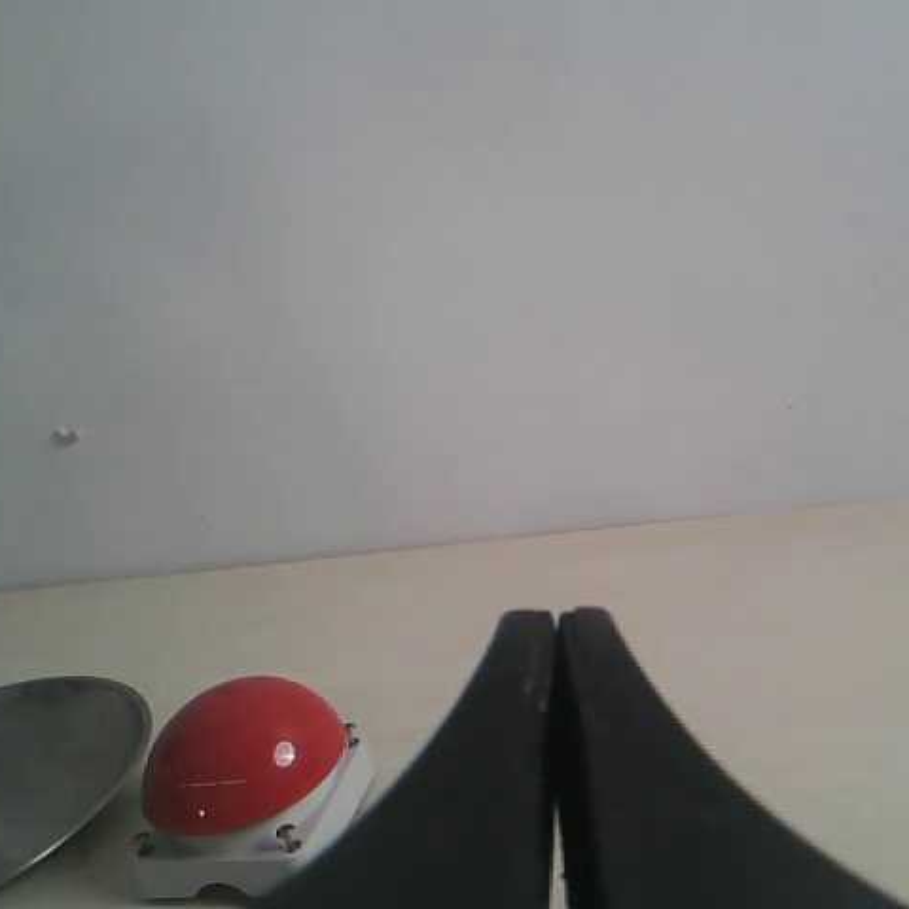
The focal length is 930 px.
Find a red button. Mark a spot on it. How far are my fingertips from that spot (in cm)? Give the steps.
Where the fingertips would meet: at (558, 681), depth ≈ 12.0 cm
Red button: at (249, 752), depth ≈ 41.1 cm
Forward = object depth - fingertip depth = 41.1 - 12.0 = 29.1 cm
Right of the fingertips ≈ -13.1 cm
Down from the fingertips ≈ 11.2 cm
Straight-line distance = sqrt(forward^2 + right^2 + down^2) = sqrt(29.1^2 + (-13.1)^2 + 11.2^2) = 33.8 cm
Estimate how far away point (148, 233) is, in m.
0.67
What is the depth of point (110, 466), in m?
0.73
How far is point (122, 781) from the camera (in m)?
0.47
